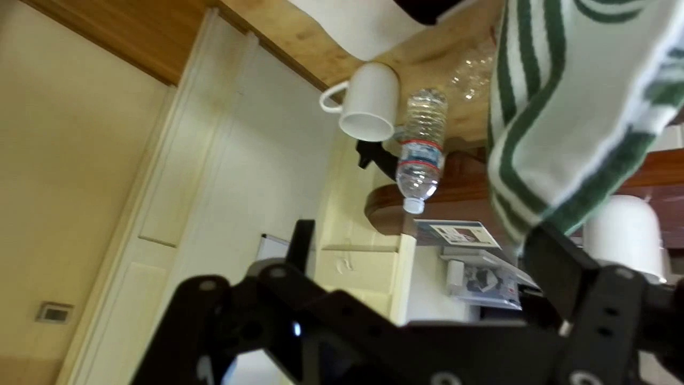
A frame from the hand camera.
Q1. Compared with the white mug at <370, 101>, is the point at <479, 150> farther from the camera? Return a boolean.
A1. True

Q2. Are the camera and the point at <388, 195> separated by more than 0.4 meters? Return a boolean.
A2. True

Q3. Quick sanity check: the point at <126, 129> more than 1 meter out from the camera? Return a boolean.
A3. True

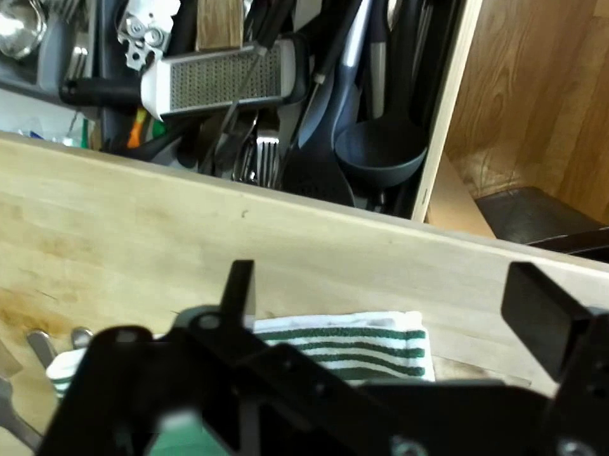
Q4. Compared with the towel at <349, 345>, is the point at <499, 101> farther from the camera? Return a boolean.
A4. True

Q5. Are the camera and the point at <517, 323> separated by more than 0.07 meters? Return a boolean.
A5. True

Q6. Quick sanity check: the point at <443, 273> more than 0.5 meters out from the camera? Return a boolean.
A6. False

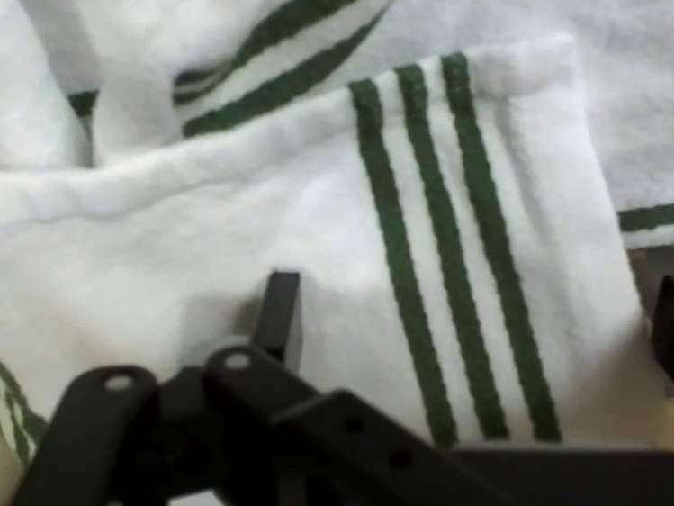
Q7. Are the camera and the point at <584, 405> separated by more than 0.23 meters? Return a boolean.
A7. False

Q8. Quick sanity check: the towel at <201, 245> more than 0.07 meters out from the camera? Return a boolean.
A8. True

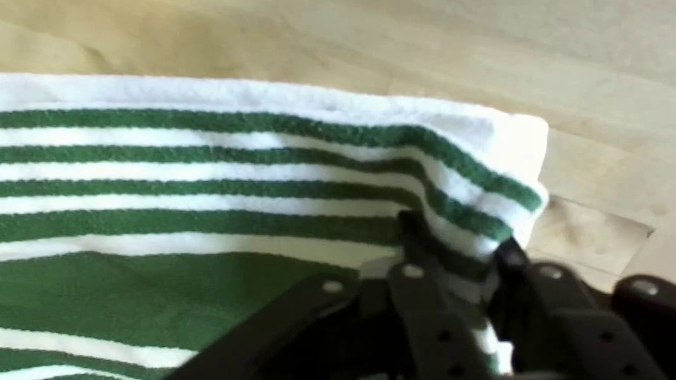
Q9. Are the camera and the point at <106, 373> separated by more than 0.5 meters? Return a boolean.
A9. False

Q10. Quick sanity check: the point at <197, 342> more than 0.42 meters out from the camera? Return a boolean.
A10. False

